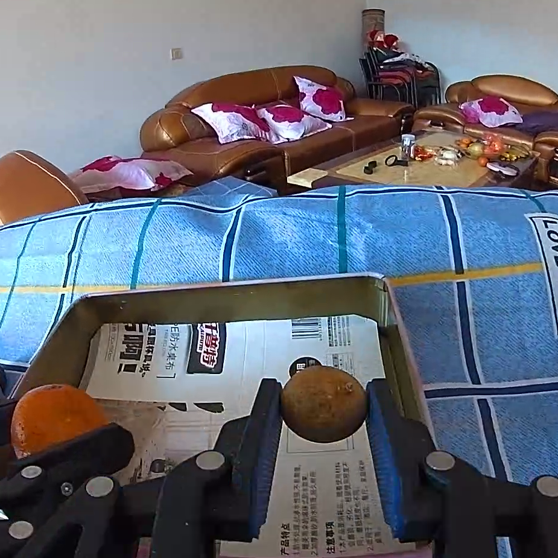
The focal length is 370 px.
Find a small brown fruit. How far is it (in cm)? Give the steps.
Location: (324, 402)
Edges: (280, 404), (367, 404)
Size in the image = 367 - 280 = 87 px
Actual size ≈ 2.7 cm
Distance from the camera = focal length × actual size / size in the image = 370 × 2.7 / 87 = 11.5 cm
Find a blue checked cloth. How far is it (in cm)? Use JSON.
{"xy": [505, 385], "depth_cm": 19.1}
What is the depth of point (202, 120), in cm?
205.7
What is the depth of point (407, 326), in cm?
22.3
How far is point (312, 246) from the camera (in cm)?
25.1
